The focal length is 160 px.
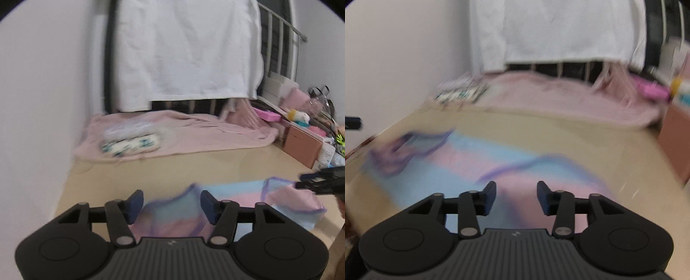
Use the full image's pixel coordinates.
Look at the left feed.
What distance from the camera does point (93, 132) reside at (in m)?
0.426

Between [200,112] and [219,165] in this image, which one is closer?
[219,165]

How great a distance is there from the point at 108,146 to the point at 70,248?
1.239 ft

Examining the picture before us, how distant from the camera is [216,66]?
0.624 meters

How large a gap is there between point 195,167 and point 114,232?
0.937 feet

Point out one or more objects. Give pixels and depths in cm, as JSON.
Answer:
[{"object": "beige table", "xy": [194, 170], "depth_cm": 33.0}, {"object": "pink blanket", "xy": [215, 131], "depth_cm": 48.8}]

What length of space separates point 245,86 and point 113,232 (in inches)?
31.24

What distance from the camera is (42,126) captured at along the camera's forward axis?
26.0cm

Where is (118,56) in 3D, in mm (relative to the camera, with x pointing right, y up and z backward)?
(-204, 379, -501)

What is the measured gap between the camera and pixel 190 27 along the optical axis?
52.2 centimetres

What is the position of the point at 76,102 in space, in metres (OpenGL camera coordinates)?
(-0.317, 0.181, -0.441)

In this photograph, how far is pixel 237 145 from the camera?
0.417 metres

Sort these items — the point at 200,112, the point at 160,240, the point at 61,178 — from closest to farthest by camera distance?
the point at 160,240
the point at 61,178
the point at 200,112

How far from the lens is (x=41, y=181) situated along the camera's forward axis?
0.773 feet

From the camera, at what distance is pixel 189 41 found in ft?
1.838

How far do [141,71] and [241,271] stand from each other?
656mm

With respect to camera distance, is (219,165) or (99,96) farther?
(99,96)

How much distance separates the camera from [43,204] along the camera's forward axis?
22.3cm
